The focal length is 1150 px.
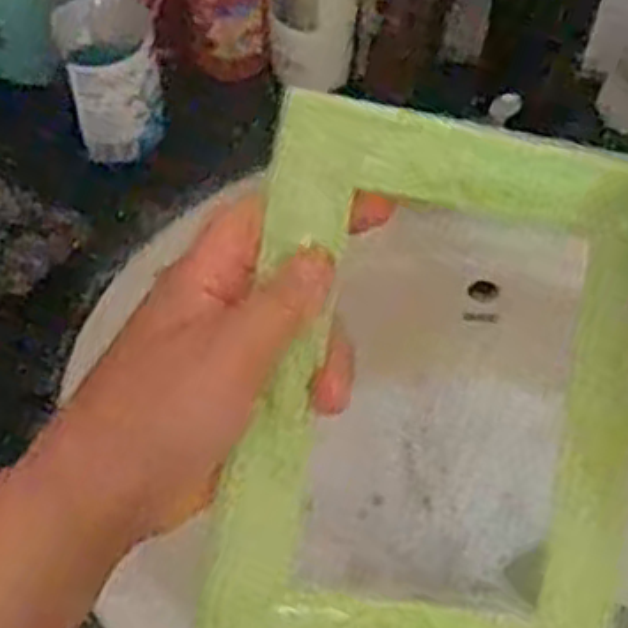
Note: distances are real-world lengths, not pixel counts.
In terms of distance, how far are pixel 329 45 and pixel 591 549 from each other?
47.7cm

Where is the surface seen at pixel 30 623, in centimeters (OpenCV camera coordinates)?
(-8.8, 9.6, 37.2)

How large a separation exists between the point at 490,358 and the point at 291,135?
1.376ft

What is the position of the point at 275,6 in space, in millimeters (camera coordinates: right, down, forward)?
(-27, -215, 793)

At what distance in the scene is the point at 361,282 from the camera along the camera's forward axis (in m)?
0.753

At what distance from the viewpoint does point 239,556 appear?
0.405m

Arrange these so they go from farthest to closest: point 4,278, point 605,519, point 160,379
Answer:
point 4,278 → point 605,519 → point 160,379

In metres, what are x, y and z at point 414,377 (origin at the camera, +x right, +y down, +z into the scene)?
(0.069, 0.043, 0.783)

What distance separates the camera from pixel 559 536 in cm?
43.4

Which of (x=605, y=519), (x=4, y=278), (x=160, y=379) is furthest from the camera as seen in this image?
(x=4, y=278)

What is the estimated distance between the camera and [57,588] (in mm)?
375

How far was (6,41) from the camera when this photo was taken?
31.85 inches

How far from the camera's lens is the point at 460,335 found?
78.7 cm

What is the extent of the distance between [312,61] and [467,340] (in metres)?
0.228

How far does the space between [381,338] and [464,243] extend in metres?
0.086

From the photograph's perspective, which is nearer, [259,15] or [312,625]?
[312,625]

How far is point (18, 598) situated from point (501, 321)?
18.84 inches

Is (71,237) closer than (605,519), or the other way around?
(605,519)

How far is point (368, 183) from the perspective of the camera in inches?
16.28

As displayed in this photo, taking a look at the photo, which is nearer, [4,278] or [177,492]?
[177,492]

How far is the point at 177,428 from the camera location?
1.258 feet

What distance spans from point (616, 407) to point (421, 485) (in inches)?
13.56

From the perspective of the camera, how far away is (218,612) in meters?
0.401
